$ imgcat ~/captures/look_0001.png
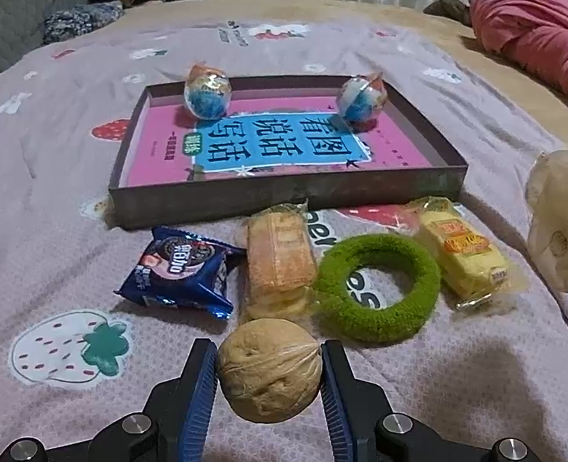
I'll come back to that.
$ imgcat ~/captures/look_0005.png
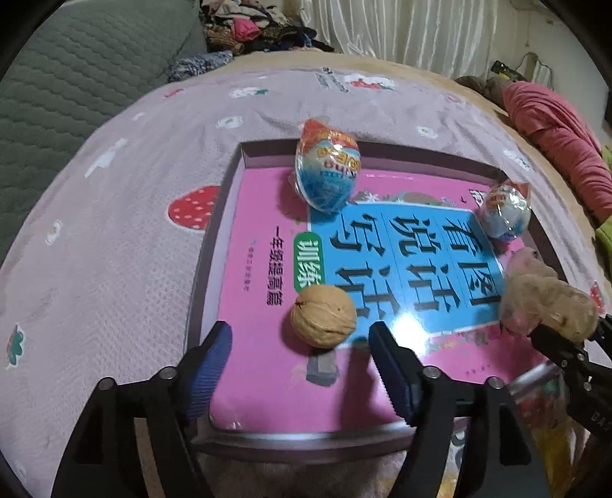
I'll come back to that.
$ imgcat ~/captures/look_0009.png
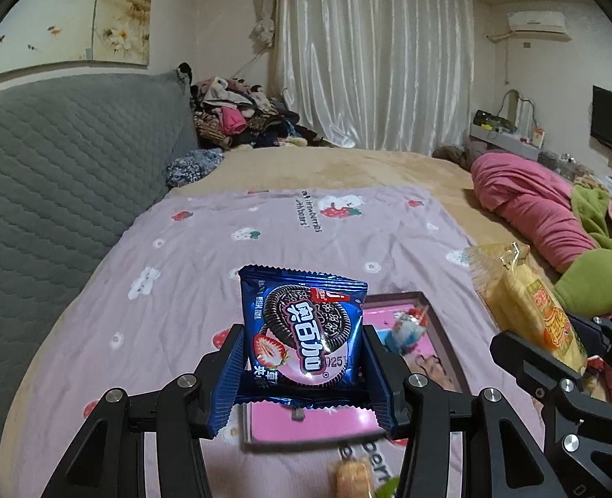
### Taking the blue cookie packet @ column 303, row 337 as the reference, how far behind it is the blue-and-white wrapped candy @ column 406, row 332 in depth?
Just about 23.9 cm.

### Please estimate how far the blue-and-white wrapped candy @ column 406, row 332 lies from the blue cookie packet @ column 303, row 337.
Straight line: 29.4 cm.

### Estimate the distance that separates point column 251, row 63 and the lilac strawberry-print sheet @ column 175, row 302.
approx 244.7 cm

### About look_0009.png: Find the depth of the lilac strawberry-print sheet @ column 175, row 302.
I'd say 43.5 cm.

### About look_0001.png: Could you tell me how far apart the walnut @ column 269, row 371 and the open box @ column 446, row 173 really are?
It's about 26.9 cm.

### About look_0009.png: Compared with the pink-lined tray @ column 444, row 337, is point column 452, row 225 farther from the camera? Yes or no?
yes

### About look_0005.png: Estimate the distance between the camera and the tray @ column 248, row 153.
19.8 cm.

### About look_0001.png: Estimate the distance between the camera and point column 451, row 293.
Depth: 22.2 cm.

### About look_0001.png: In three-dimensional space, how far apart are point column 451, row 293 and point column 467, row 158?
Roughly 21.4 cm.

